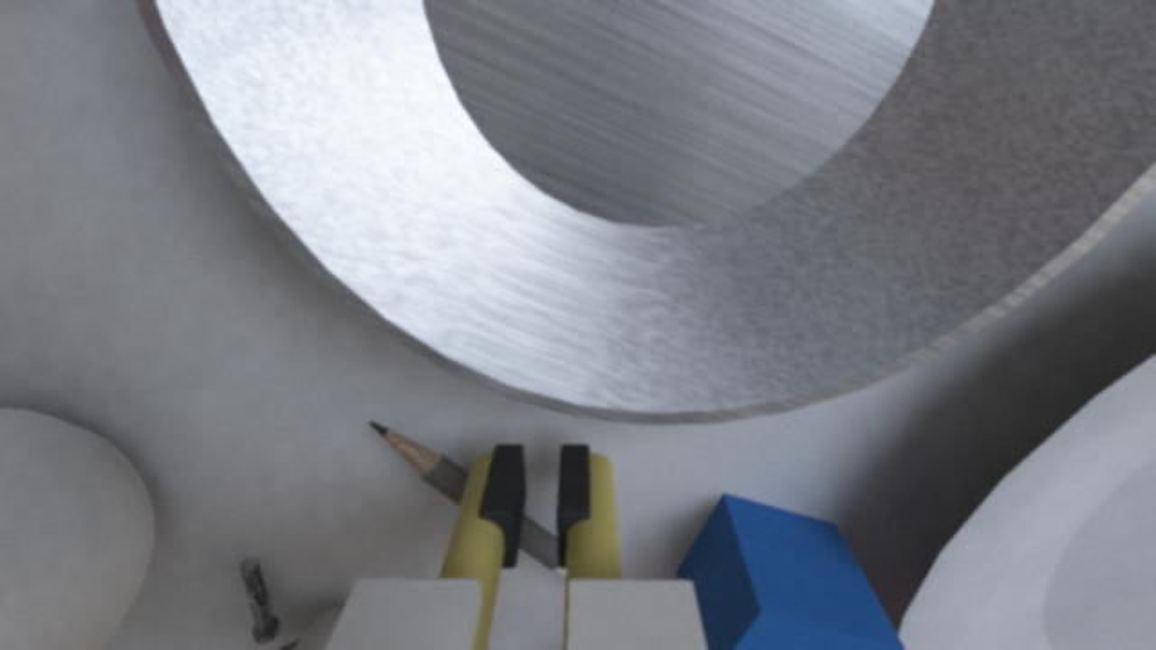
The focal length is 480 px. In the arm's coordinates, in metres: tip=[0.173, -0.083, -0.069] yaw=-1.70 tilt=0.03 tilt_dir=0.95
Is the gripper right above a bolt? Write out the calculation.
Bolt: pixel (259, 602)
Going straight down, the gripper lands at: (548, 440)
Offset right in the image: about -0.095 m
Offset up in the image: about -0.062 m
Image right, in the arm's axes = (cos(yaw), sin(yaw)) = (cos(-1.70), sin(-1.70)) = (-0.129, -0.992)
Image up, in the arm's axes = (-sin(yaw), cos(yaw)) = (0.992, -0.129)
Move = offset right * image right + offset up * image up = -0.095 * (-0.129, -0.992) + (-0.062) * (0.992, -0.129) = (-0.049, 0.102) m
Target = tip + move = (0.173, -0.083) + (-0.049, 0.102) = (0.124, 0.019) m
Distance to move = sqrt((-0.049)^2 + 0.102^2) = 0.113 m
Lined up (within 0.02 m)? 0.113 >= 0.02, so no
